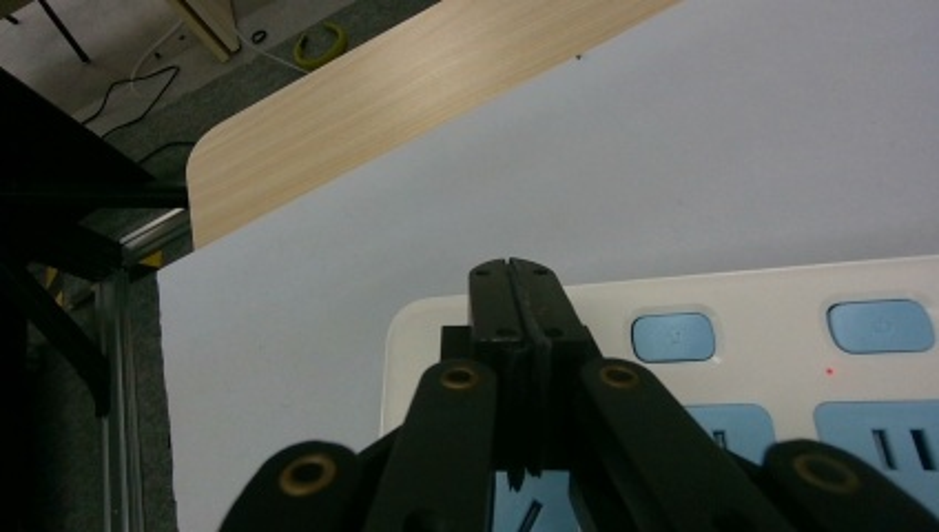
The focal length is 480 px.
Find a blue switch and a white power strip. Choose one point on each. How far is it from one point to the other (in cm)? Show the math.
Blue switch: pixel (884, 326), depth ≈ 10.1 cm
White power strip: pixel (780, 369), depth ≈ 10.4 cm
Difference in the image plane ≈ 2.2 cm
Depth difference = 10.4 - 10.1 = 0.3 cm
Straight-line distance = √(difference in the image plane² + depth difference²) = √(2.2² + 0.3²) = 2.2 cm
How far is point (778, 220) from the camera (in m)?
0.146
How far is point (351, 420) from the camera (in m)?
0.158
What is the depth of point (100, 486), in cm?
95.6
